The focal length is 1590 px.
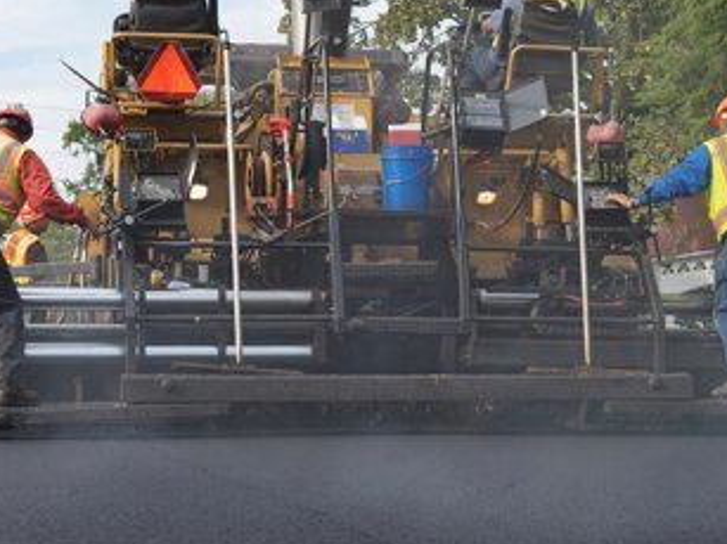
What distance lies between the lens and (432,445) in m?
8.37

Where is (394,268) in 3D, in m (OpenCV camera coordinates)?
(0.18, -0.02, 9.46)

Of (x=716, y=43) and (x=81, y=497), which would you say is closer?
(x=81, y=497)

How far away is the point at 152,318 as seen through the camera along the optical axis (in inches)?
351

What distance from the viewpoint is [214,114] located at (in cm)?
1019

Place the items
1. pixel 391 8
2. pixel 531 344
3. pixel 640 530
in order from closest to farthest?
pixel 640 530 < pixel 531 344 < pixel 391 8

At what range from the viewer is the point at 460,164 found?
31.1 ft

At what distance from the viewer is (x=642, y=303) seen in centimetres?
956

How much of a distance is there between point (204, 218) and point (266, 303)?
1.30 metres

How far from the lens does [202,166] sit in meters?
10.3

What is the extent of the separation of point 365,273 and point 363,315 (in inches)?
10.6

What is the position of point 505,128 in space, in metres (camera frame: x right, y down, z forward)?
(0.85, -0.85, 9.52)

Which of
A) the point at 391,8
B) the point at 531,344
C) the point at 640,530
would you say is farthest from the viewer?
the point at 391,8

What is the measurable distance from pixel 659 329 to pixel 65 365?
3378 millimetres

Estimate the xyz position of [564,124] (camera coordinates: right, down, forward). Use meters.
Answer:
(1.29, -0.95, 10.25)

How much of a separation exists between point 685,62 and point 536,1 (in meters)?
7.82

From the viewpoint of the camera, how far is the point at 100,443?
8588 mm

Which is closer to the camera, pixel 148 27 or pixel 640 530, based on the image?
pixel 640 530

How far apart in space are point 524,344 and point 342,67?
2.33 m

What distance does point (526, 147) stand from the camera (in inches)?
402

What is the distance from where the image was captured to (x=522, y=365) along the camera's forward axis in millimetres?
9021

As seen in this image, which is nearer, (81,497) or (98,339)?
(81,497)

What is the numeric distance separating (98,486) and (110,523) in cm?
104
